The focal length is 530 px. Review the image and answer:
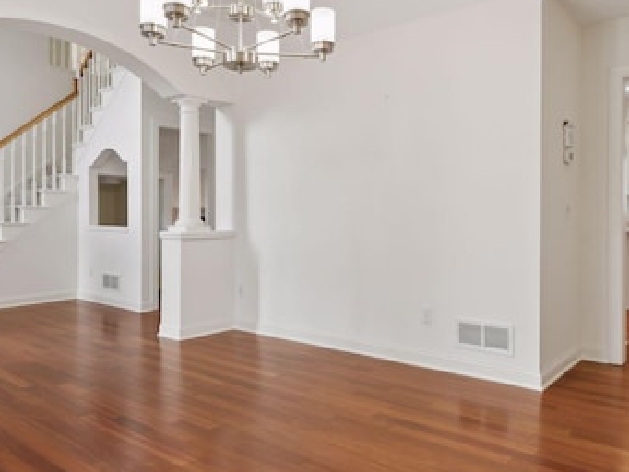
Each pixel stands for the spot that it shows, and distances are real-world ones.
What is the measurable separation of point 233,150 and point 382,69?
188 centimetres

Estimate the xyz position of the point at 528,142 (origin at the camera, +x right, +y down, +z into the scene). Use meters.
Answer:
(1.47, -0.64, 3.59)

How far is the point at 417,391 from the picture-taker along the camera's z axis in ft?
11.8

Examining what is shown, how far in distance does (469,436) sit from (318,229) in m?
2.41

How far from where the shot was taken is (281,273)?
5139 mm

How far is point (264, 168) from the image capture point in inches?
206

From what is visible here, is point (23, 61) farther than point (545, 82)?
Yes

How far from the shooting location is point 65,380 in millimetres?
3864

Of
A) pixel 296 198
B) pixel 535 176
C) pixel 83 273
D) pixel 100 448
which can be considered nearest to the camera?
pixel 100 448

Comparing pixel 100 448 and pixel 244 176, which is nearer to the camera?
pixel 100 448

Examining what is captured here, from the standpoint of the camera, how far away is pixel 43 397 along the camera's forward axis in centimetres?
351

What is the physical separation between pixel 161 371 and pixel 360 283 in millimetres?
1734

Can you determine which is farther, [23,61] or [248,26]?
[23,61]

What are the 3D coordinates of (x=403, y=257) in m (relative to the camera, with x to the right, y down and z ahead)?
(0.72, 0.17, 4.29)

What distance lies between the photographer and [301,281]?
4.98 meters

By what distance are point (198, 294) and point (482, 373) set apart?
8.99ft

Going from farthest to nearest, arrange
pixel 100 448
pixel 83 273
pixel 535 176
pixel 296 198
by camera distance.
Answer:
1. pixel 83 273
2. pixel 296 198
3. pixel 535 176
4. pixel 100 448

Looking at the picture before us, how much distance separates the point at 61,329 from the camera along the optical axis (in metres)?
5.56

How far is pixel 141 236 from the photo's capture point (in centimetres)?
667

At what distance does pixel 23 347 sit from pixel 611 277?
5.02 m

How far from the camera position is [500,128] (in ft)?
12.2

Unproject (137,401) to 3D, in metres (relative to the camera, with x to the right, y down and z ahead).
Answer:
(-1.11, 1.04, 3.44)

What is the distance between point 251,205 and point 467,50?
2539 millimetres
